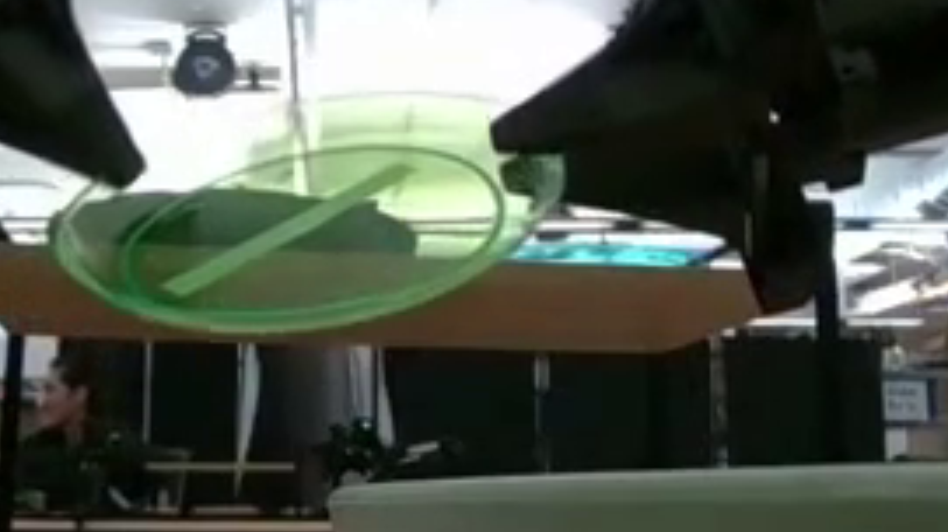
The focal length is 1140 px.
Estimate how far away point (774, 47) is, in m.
0.307
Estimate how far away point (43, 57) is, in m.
0.375
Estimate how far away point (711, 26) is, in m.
0.310
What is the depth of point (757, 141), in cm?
36.2
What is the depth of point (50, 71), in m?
0.374
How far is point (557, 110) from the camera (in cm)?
34.6
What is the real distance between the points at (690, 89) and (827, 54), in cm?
3.9
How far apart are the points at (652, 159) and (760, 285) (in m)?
0.061
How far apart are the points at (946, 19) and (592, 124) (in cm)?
9.7
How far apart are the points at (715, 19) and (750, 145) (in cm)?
6.3
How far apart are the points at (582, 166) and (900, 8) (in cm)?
9.9
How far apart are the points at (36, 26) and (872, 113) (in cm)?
26.0
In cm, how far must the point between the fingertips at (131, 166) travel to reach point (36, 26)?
5.5
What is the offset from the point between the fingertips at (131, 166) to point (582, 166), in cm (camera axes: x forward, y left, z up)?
-2.9, -15.1, -0.6
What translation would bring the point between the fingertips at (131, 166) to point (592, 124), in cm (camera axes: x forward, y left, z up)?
-6.2, -14.7, 0.0
